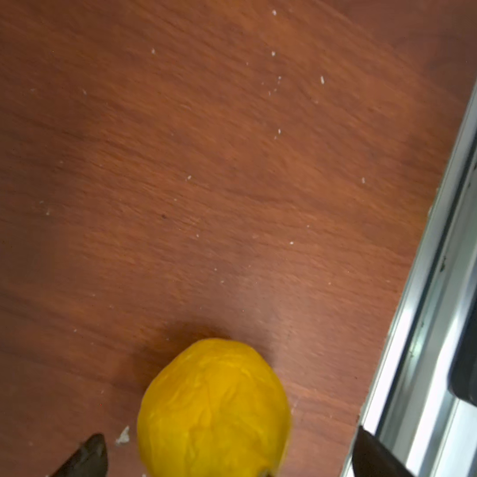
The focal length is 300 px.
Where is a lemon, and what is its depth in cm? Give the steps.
Pixel: (213, 413)
Edges: (141, 406), (286, 443)
Apparent size = sqrt((286 - 141)^2 + (443 - 406)^2) = 150 px
Real size ≈ 5.4 cm
Distance from the camera = focal length * real size / apparent size = 300 * 5.4 / 150 = 10.8 cm
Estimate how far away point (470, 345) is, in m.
0.156
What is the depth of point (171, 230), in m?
0.136
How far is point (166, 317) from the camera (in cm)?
13.6
